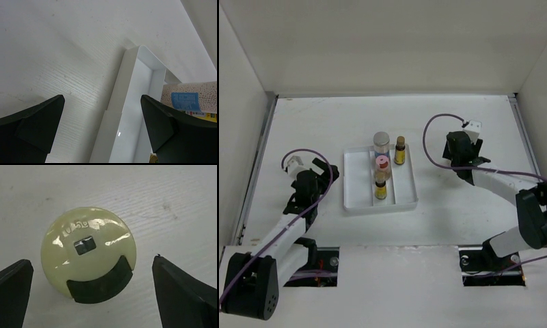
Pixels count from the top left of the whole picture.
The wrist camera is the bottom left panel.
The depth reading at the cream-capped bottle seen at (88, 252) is 12.8 cm.
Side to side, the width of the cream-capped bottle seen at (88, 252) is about 4.6 cm.
